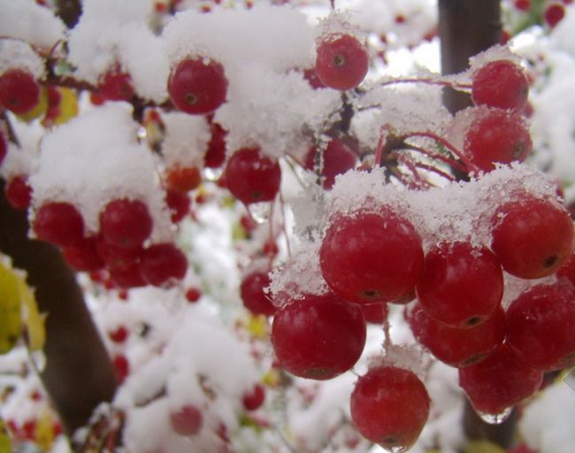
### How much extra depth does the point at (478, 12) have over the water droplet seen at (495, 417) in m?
0.037

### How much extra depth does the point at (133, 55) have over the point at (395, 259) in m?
0.047

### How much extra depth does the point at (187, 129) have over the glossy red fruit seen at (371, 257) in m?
0.059

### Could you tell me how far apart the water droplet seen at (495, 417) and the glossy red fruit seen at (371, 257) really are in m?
0.039

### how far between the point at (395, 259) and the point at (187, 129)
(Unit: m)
0.071

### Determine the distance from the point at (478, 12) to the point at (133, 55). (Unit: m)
0.064

